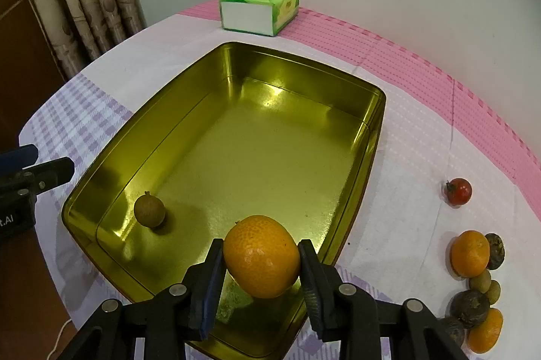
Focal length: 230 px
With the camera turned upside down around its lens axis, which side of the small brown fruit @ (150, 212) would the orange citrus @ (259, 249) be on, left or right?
left
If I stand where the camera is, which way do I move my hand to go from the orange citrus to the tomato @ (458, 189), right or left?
right
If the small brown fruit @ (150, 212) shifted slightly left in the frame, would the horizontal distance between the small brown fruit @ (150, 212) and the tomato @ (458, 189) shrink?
no
